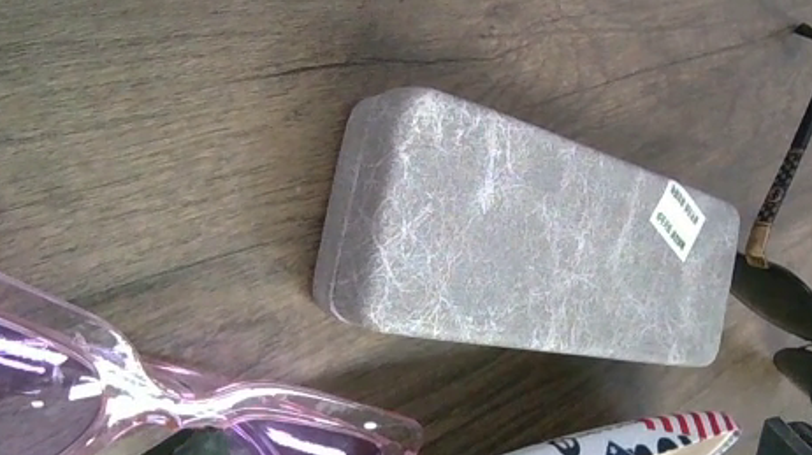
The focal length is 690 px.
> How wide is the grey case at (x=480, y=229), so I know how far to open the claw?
0.065 m or so.
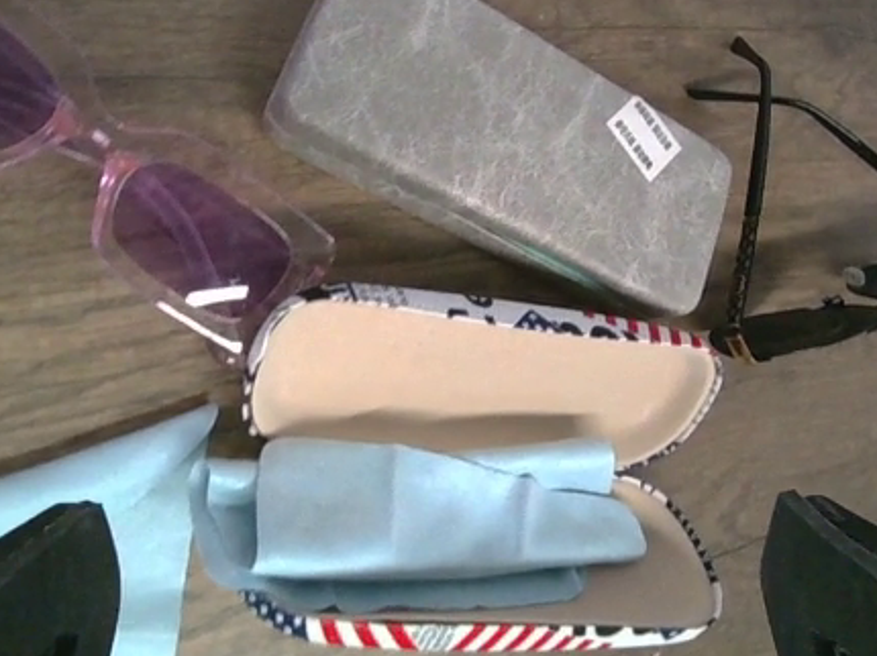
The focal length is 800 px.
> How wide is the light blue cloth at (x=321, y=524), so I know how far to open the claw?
0.045 m or so.
